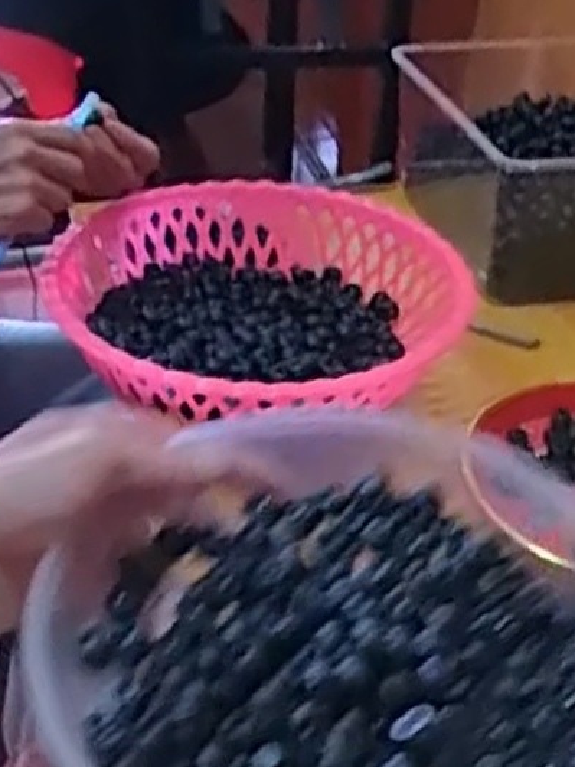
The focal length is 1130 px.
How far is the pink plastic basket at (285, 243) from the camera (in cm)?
85.6
